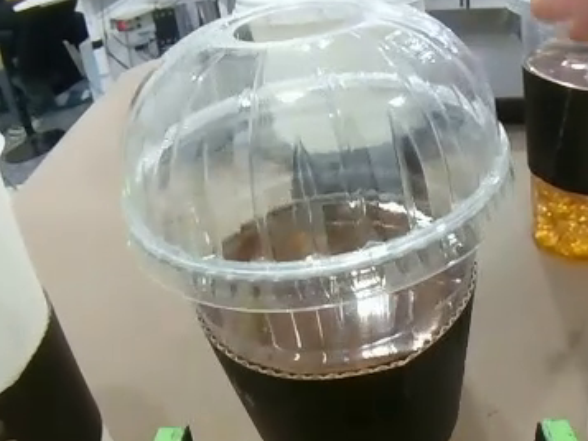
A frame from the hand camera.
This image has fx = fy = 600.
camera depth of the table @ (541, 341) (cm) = 26.3
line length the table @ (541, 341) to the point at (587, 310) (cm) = 3.5
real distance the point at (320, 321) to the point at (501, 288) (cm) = 21.5
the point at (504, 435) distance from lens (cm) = 22.5
